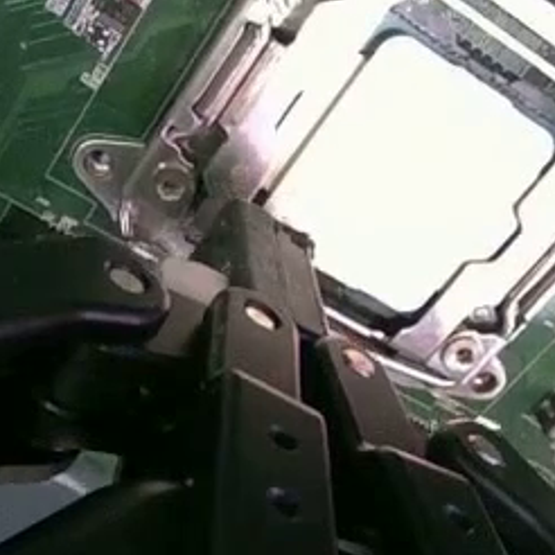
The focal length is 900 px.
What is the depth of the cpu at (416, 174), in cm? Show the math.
Actual size ≈ 4.3 cm
Endpoints: (341, 281), (482, 84)
Apparent size = √((482 − 341)² + (281 − 84)²) = 242 px
Distance = focal length × actual size ÷ apparent size = 900 × 4.3 ÷ 242 = 16.0 cm
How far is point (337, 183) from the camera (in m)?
0.16
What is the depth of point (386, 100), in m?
0.15
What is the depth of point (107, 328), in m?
0.10
